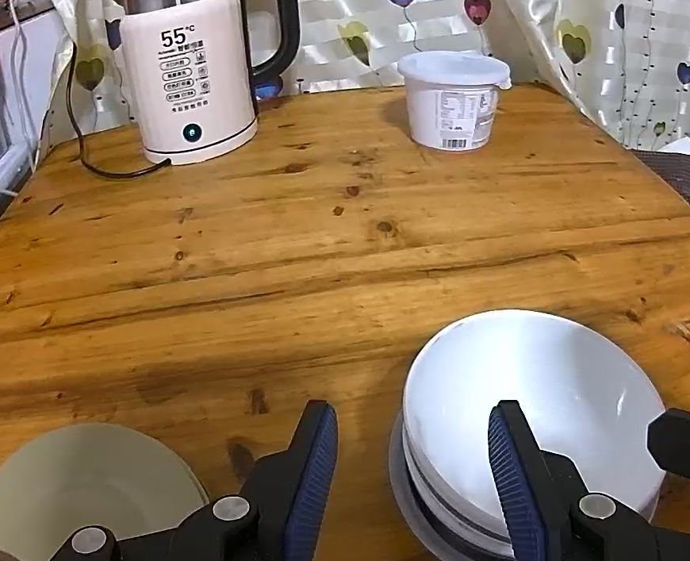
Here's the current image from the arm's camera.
**Question:** Give the depth of pixel 357,488 relative to the camera.
**Answer:** Around 235 millimeters.

**Question:** Please determine how far apart the white electric kettle at pixel 190,76 and the round wooden table at pixel 333,251 are.
**Answer:** It's about 258 millimeters.

**Question:** how far away is the white electric kettle at pixel 190,76 from the camera in this shot
**Answer:** Close to 462 millimeters.

**Question:** Less than 100 millimeters from the camera: is that where the beige plate at pixel 87,489 is?
**Answer:** no

